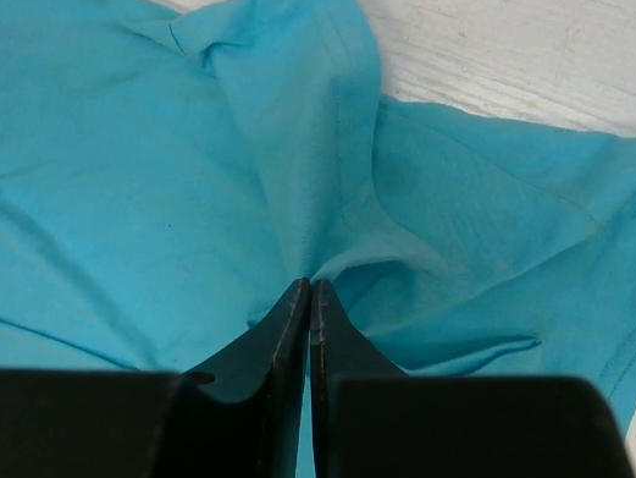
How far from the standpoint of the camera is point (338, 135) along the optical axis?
0.740 ft

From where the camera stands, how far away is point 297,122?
0.222 metres

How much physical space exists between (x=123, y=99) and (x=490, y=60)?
0.187 m

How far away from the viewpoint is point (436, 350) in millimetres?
241

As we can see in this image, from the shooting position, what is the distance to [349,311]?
0.245m

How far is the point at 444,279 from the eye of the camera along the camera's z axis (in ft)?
0.766

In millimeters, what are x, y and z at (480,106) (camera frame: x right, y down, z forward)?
(75, -61, 219)

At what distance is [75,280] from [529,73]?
10.54 inches

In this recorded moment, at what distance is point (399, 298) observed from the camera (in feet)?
0.788

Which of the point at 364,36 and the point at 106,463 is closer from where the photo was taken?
the point at 106,463

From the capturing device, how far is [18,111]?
275 mm

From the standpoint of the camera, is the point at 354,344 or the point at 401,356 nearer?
the point at 354,344

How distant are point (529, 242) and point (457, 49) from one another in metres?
0.095

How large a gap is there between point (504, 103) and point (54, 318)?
0.924 ft

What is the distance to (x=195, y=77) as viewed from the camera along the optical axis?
0.802 feet

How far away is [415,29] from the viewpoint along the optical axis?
8.64 inches

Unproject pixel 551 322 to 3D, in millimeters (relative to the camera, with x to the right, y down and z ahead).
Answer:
(112, 40, 225)

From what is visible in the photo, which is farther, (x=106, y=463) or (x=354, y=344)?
(x=354, y=344)

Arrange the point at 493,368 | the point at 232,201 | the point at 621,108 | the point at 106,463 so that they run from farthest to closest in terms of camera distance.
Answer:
the point at 232,201 → the point at 493,368 → the point at 621,108 → the point at 106,463

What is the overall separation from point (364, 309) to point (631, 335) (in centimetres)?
12.6

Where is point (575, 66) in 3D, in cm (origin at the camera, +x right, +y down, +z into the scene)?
(11.4, -7.6, 20.6)

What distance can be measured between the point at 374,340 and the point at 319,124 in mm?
111

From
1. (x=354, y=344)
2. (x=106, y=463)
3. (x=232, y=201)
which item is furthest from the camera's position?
(x=232, y=201)
